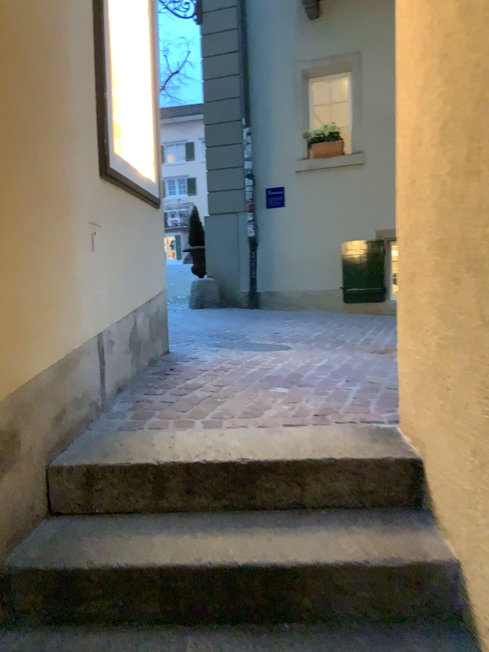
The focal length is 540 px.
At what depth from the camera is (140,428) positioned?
217 cm

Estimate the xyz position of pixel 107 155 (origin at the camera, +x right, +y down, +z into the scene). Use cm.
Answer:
(-64, -77, 255)

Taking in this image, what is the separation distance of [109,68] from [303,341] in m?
2.48

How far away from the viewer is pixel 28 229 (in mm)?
1753

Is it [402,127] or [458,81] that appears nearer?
[458,81]

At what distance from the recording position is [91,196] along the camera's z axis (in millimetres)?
2359

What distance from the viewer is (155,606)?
4.97 ft

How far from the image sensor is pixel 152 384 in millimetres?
2822

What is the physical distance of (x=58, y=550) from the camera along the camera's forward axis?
1.57 meters

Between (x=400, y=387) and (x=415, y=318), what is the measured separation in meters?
0.35

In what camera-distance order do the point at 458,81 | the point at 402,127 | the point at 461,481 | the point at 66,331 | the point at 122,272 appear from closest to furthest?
the point at 458,81 < the point at 461,481 < the point at 402,127 < the point at 66,331 < the point at 122,272

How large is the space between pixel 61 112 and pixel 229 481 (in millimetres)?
1480

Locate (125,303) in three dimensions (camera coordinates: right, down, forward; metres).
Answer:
(-0.63, -0.08, 2.86)

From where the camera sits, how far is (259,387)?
2723mm

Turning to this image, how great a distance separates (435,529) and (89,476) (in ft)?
3.68

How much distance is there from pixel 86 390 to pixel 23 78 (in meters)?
1.18

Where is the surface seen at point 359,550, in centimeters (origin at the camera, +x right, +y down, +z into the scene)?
(32, 65, 151)

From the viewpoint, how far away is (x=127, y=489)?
72.3 inches

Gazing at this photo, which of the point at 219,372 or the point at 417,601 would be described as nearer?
the point at 417,601

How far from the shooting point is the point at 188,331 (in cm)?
467

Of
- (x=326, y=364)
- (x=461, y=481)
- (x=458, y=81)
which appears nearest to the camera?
(x=458, y=81)

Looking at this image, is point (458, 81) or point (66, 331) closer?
point (458, 81)

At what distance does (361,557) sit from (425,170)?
1.11 meters
